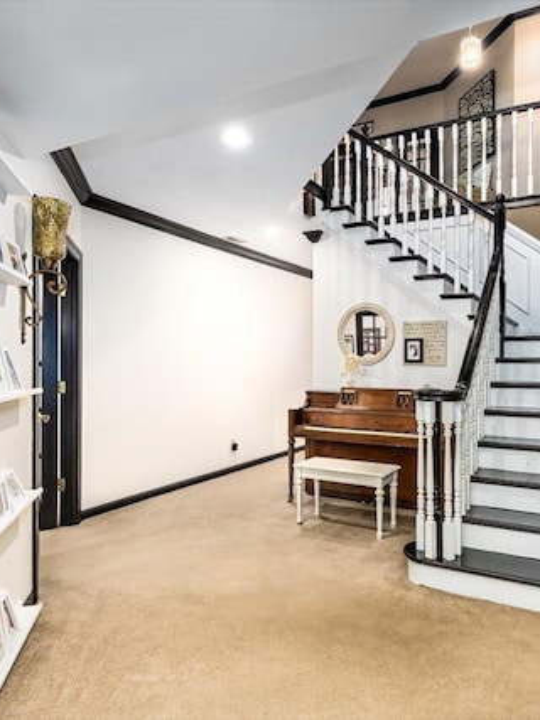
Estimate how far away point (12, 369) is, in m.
2.123
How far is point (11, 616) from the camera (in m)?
2.089
